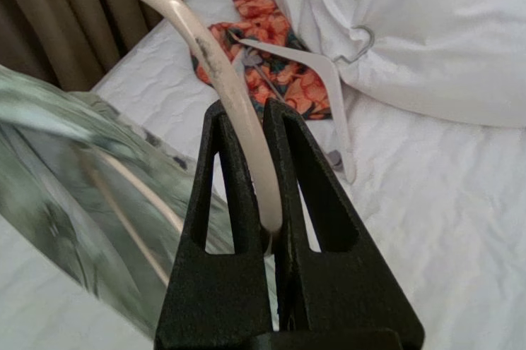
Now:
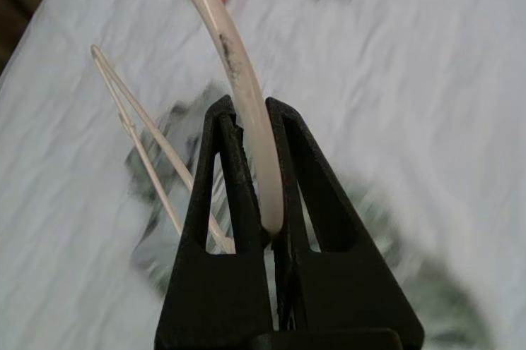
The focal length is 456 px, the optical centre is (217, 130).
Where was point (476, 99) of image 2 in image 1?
[442, 309]
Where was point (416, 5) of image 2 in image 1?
[406, 206]
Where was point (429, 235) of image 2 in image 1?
out of view
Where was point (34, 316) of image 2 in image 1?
out of view
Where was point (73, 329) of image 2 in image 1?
out of view
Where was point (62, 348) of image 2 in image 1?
out of view
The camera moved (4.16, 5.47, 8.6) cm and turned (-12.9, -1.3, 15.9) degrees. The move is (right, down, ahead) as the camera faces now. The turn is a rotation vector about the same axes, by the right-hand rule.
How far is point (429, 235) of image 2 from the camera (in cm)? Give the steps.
Same point in image 1: out of view, so can't triangulate
Depth: about 58.6 cm
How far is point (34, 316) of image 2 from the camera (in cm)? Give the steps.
Same point in image 1: out of view, so can't triangulate
Depth: about 73.6 cm
